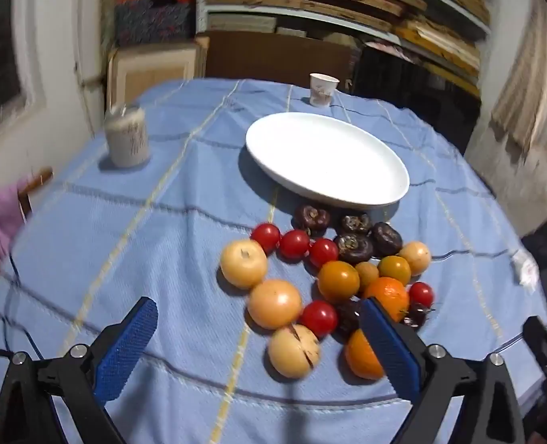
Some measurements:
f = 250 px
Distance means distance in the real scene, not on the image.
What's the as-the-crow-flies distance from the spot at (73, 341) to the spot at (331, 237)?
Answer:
283 millimeters.
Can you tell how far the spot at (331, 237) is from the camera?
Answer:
263 millimeters.
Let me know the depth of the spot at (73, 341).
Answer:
147 millimeters.
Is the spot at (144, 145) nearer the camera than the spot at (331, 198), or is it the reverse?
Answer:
The spot at (331, 198).
